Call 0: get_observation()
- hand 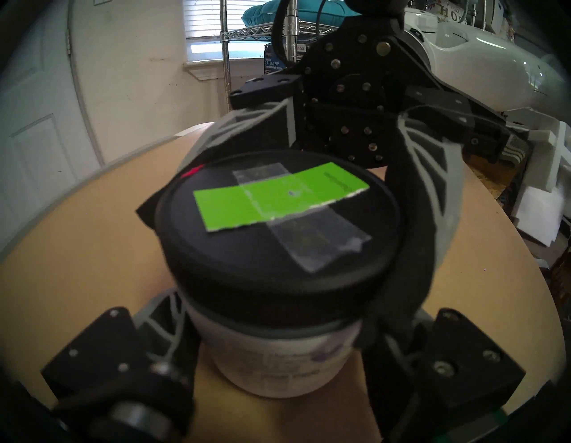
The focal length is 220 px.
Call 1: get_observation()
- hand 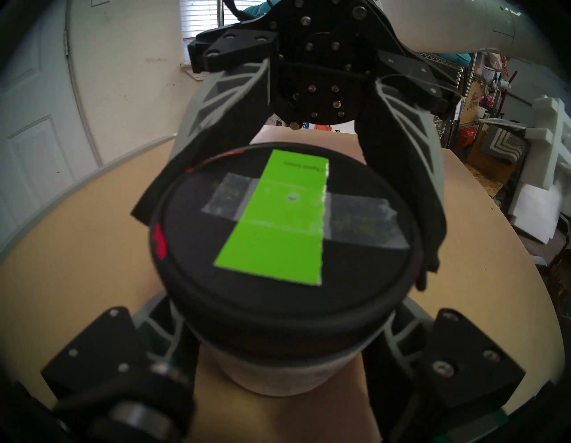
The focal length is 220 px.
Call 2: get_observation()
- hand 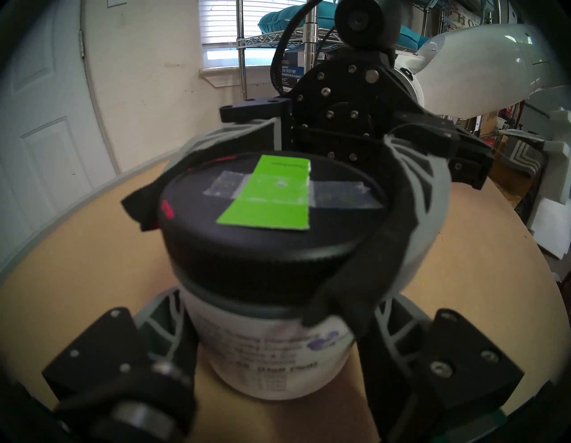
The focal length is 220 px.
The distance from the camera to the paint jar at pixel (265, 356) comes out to 2.5 inches.
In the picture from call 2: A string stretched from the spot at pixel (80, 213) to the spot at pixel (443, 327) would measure 11.3 inches.
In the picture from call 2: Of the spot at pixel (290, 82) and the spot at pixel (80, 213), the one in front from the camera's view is the spot at pixel (80, 213).
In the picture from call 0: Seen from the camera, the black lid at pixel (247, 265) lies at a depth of 1.9 inches.
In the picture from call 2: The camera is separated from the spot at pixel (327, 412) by 3.3 inches.
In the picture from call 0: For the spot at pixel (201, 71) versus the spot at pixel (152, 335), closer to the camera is the spot at pixel (152, 335).
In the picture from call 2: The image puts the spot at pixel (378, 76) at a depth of 3.9 inches.
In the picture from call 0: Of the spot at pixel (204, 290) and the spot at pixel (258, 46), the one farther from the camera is the spot at pixel (258, 46).
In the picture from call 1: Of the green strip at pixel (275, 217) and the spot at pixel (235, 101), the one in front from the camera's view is the green strip at pixel (275, 217).
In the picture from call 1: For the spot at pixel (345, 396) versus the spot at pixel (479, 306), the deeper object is the spot at pixel (479, 306).
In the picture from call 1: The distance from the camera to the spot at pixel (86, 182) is 8.3 inches.
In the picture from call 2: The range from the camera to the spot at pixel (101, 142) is 27.9 inches.
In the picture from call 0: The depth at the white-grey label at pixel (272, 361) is 2.4 inches.
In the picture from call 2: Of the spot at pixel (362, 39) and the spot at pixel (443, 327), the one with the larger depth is the spot at pixel (362, 39).
